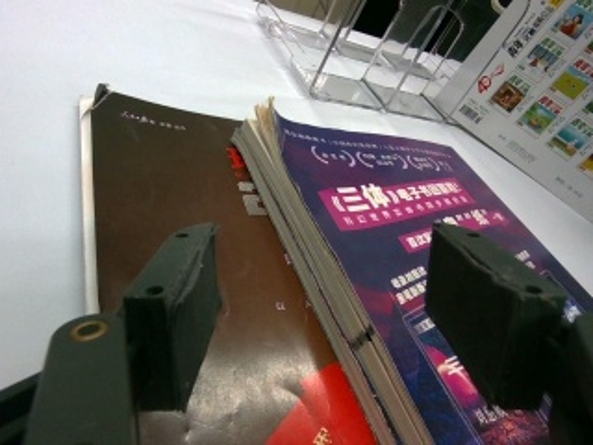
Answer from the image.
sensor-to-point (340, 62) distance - 0.40 metres
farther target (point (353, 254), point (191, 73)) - Point (191, 73)
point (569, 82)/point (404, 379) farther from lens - Point (569, 82)
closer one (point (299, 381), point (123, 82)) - Point (299, 381)
